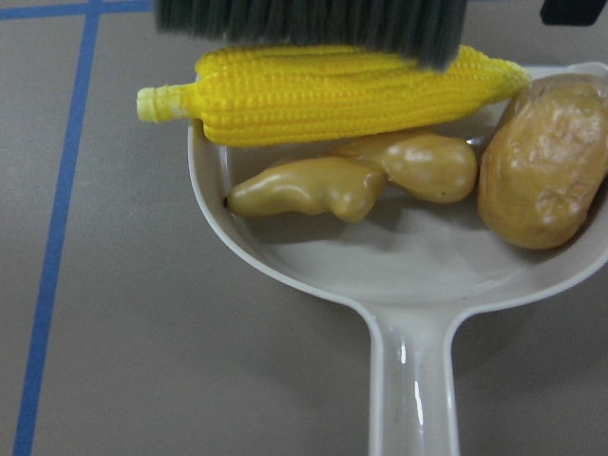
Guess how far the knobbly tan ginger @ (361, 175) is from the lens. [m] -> 0.230 m.
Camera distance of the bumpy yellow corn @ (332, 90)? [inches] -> That's 8.5 in.
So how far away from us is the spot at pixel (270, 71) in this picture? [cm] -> Maybe 21.4 cm.
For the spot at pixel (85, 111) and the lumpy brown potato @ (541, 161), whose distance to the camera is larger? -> The more distant is the spot at pixel (85, 111).
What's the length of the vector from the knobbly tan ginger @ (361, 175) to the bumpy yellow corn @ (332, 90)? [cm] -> Around 4.5 cm, point to point.
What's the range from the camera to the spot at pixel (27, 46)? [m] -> 0.305 m.
